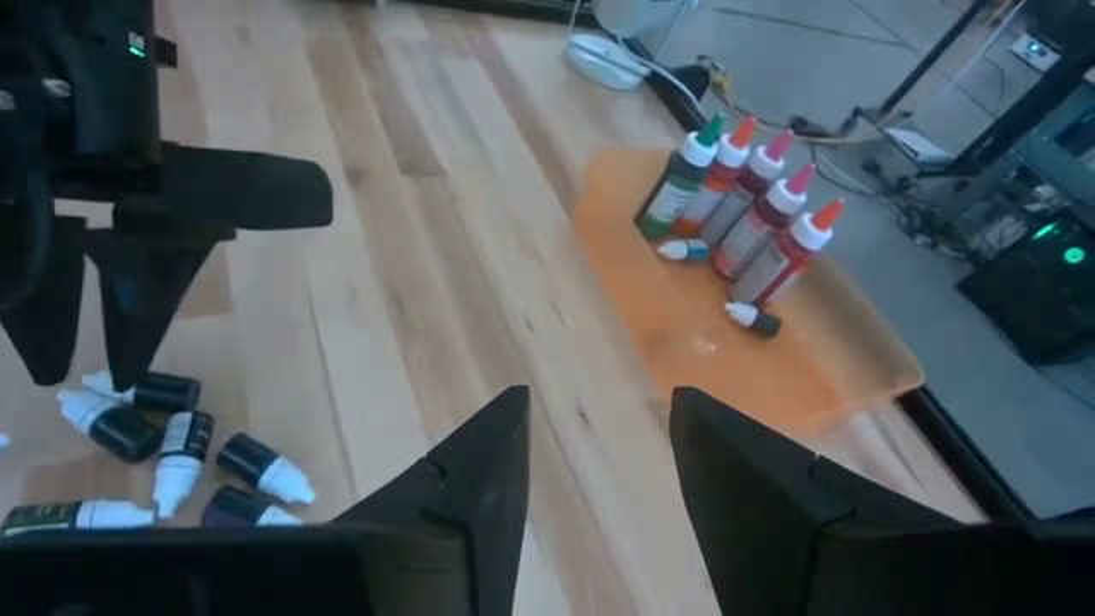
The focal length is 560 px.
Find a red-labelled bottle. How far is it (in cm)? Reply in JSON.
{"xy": [784, 257], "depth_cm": 43.6}
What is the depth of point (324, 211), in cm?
23.4
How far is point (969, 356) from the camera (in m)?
2.12
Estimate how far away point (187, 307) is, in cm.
31.7
